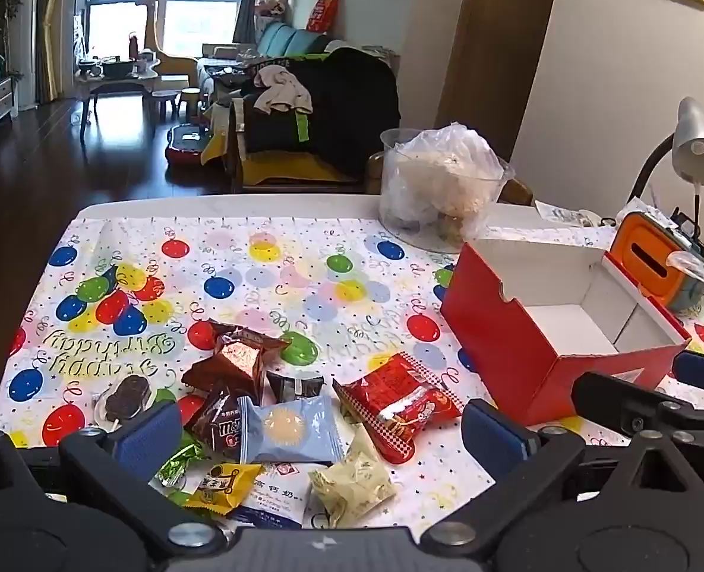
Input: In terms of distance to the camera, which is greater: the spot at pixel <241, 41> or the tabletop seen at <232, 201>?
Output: The spot at pixel <241, 41> lies farther out.
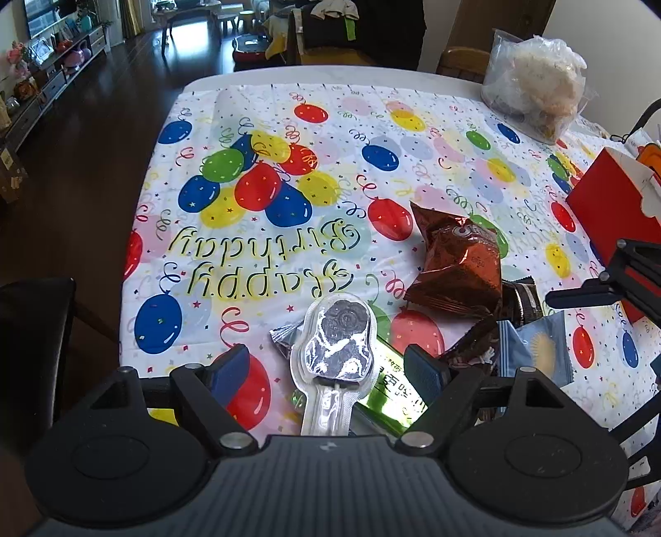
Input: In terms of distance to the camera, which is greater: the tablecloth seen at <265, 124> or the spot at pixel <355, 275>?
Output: The tablecloth seen at <265, 124> lies farther out.
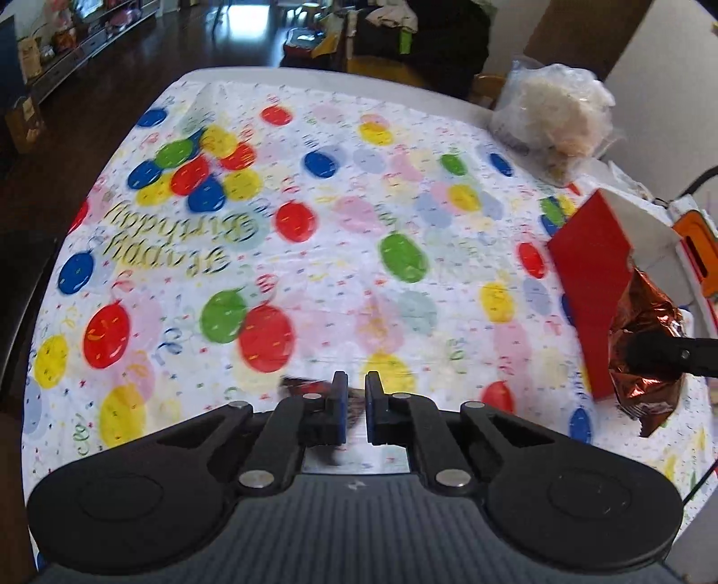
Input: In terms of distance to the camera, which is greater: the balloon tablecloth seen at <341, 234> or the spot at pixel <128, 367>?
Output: The balloon tablecloth seen at <341, 234> lies farther out.
